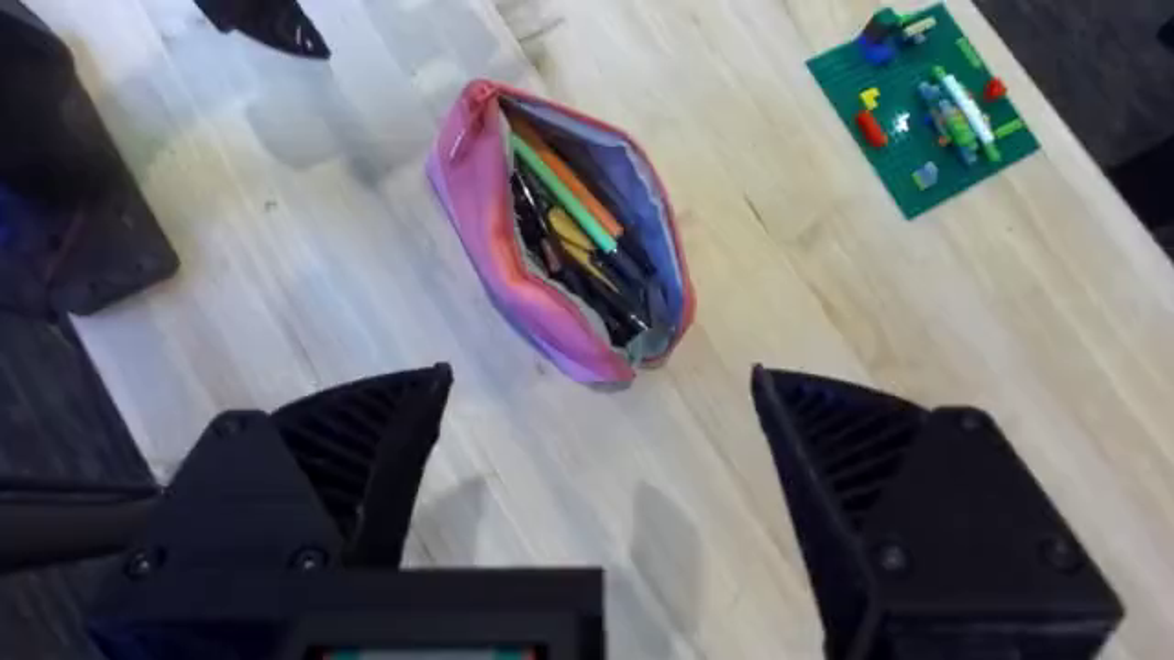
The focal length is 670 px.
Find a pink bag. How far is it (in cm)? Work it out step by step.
Position in the image: (553, 318)
Edge pixels: (493, 83), (641, 366)
Span in the image = √((641 − 493)² + (366 − 83)²) = 319 px
Real span ≈ 20.2 cm
Depth = focal length × real span ÷ span in the image = 670 × 20.2 ÷ 319 = 42.4 cm
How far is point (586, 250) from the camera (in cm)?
45.8
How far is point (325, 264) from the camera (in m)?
0.46
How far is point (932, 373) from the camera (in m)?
0.52
